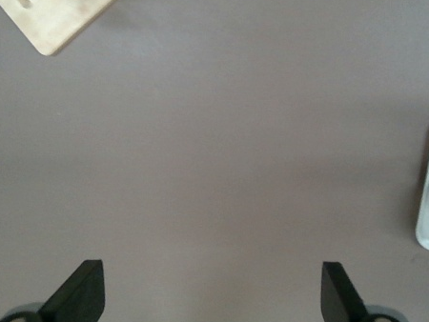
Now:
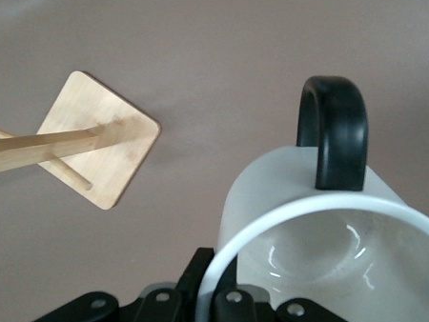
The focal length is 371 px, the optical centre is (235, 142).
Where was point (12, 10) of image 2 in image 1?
out of view
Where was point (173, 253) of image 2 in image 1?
[99, 118]
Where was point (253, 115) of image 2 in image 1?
[212, 9]
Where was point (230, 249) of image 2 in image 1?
moved
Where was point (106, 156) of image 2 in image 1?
[58, 2]
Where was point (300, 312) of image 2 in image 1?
on the gripper
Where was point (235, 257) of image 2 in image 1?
moved
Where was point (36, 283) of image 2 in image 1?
out of view
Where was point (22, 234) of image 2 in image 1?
out of view
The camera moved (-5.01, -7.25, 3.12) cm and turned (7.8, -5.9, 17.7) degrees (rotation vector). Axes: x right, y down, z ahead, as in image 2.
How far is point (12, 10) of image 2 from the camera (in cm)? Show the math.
Match in image 1: out of view, so can't triangulate
Depth by eye ≈ 56.5 cm
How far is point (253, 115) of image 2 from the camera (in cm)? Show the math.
Match in image 1: (212, 9)
Lens distortion: small
Corrected for the turn = (212, 9) rotated by (-7.8, 5.9, -17.7) degrees = (220, 70)
Shift in y = 70 − 115 = -45 px
Pixels from centre = 70 − 142 = -72 px
Depth = (focal length × move down − pixels from centre × move ahead) ÷ shift = (371 × (-7.25) − (-72) × 3.12) ÷ (-45) = (-2689.75 − (-224.64)) ÷ (-45) = -2465.11 ÷ (-45) = 54.8 cm
